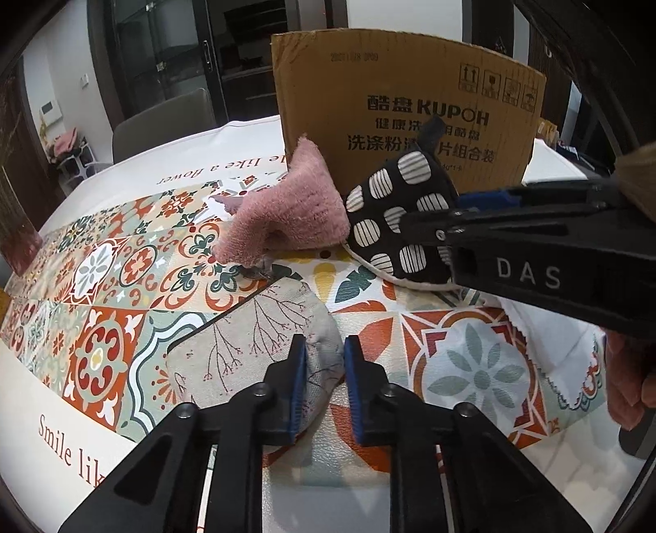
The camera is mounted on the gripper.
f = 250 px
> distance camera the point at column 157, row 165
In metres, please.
approx. 0.376 m
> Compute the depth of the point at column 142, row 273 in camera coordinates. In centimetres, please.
approx. 18.8 cm
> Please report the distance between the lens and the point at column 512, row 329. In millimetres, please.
approx. 131 mm
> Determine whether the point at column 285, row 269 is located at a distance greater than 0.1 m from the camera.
yes
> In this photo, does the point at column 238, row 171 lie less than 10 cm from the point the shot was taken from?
no
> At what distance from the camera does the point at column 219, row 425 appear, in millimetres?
approx. 65 mm
